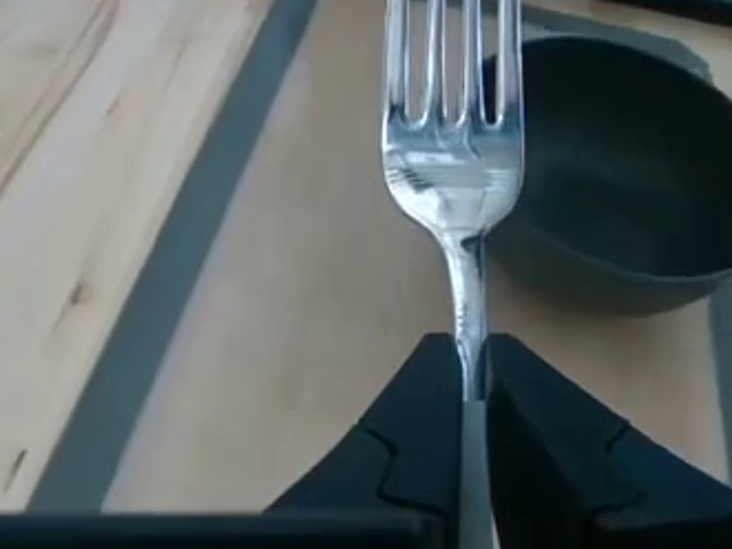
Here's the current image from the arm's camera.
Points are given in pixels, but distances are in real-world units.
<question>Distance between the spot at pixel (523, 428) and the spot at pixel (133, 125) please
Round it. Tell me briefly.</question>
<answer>My estimate is 0.35 m.</answer>
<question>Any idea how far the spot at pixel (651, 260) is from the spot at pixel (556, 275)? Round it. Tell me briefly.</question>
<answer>Close to 0.08 m.</answer>
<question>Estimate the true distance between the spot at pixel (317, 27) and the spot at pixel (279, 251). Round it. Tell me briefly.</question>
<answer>I'd say 0.18 m.</answer>
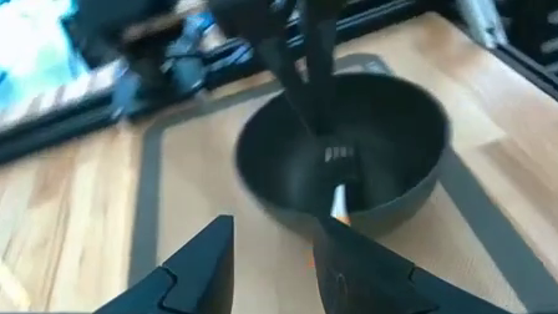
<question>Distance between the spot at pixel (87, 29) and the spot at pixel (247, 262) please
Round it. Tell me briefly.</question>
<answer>My estimate is 0.21 m.</answer>
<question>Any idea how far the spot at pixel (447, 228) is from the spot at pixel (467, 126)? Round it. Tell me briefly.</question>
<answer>Close to 0.11 m.</answer>
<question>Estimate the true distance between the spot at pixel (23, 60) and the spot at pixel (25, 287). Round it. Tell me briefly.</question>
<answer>I'd say 3.47 m.</answer>
